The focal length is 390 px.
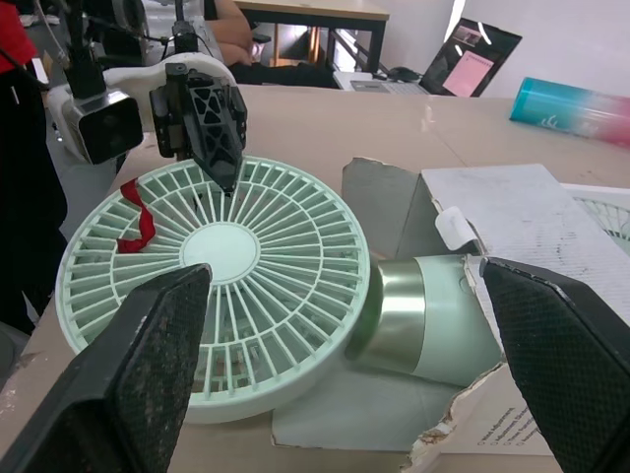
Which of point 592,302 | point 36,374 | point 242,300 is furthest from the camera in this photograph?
point 36,374

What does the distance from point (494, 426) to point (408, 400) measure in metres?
0.05

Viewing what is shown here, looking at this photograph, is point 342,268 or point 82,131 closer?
point 342,268

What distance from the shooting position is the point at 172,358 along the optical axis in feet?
0.24

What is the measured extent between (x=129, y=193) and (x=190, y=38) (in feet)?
0.41

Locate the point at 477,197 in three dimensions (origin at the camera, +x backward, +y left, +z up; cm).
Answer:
(-21.7, -9.2, 2.6)

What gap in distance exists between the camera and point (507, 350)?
0.291 feet

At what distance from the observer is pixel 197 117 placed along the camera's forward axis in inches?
8.74

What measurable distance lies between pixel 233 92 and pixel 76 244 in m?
0.14

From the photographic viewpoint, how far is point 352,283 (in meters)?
0.17

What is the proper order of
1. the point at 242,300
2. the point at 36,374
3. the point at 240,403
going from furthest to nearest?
the point at 36,374, the point at 242,300, the point at 240,403

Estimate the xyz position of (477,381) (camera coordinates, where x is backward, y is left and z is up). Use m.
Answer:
(-0.132, -0.056, -0.048)

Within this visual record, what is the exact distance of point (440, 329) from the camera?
0.574 ft

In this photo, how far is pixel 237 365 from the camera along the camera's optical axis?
0.15 metres

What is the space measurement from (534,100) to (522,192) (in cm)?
42.7

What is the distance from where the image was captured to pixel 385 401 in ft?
0.68

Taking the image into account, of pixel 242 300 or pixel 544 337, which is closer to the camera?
pixel 544 337

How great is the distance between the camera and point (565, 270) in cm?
17.0

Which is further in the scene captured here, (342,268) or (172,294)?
(342,268)

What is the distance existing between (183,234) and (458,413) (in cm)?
15.0

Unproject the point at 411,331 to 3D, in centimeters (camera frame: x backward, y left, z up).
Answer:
(-17.8, -4.4, -4.1)

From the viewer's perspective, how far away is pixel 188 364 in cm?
8.0
